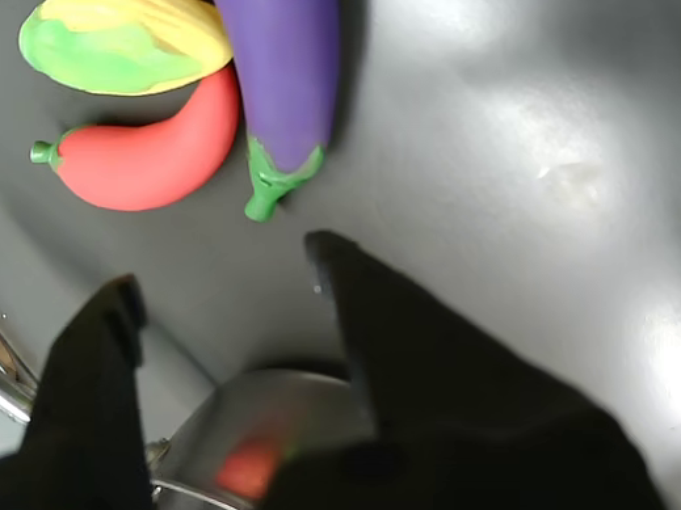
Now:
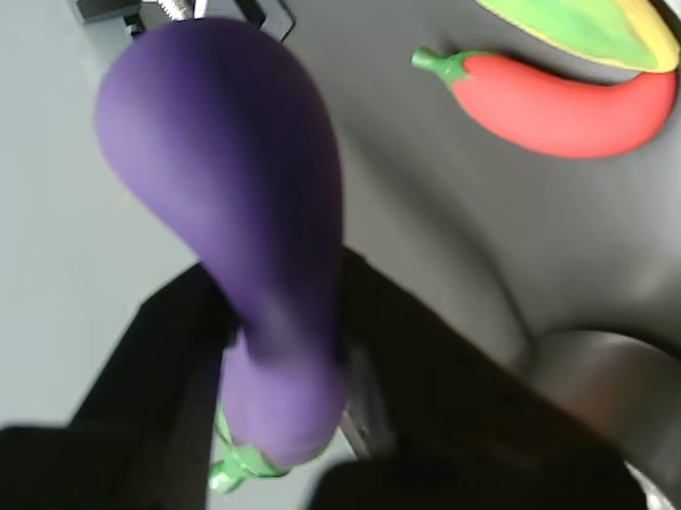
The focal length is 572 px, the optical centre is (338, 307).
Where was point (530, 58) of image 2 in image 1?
[120, 115]
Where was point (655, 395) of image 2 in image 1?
[317, 427]
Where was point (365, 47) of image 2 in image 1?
[11, 147]
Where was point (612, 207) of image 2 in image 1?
[230, 240]
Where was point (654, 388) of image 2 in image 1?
[314, 420]
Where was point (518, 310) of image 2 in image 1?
[199, 363]
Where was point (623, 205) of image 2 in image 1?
[240, 234]
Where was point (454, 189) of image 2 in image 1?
[107, 262]
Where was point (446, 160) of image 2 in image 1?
[93, 237]
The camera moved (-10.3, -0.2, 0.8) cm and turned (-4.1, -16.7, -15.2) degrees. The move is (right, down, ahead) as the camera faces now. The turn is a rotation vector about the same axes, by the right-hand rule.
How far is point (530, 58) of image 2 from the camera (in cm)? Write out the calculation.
Same point in image 1: (120, 115)
Lens distortion: too large to triangulate
Estimated depth ≈ 25.6 cm
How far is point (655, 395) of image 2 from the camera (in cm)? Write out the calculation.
Same point in image 1: (317, 427)
Lens distortion: too large to triangulate
Estimated depth ≈ 23.6 cm
